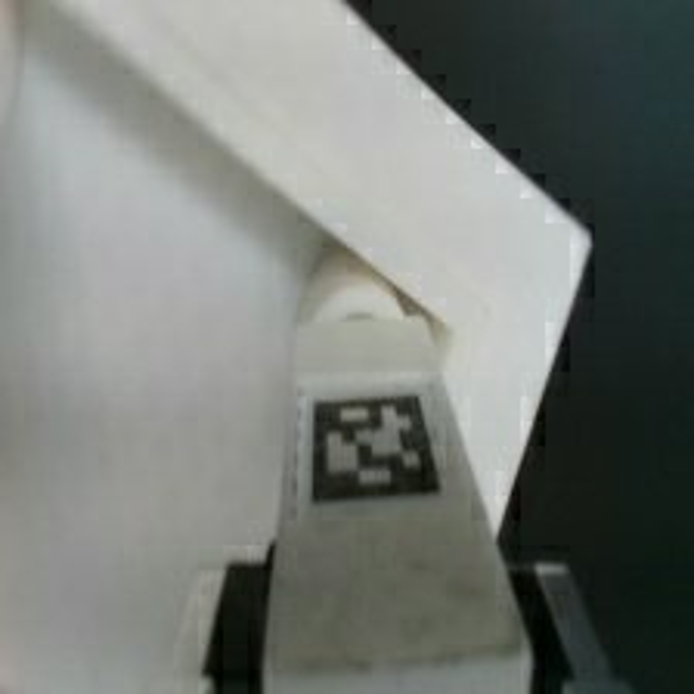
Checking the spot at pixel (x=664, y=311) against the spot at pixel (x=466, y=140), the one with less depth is the spot at pixel (x=466, y=140).
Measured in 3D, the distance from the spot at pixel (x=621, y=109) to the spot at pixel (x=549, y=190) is 0.025 meters.
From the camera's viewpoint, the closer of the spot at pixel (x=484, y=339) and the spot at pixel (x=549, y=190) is the spot at pixel (x=484, y=339).
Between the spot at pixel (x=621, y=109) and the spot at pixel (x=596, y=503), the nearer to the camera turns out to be the spot at pixel (x=621, y=109).
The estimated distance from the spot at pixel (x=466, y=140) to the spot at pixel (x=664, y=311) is 0.091 meters.
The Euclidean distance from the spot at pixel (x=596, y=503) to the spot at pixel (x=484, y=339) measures 0.076 meters.
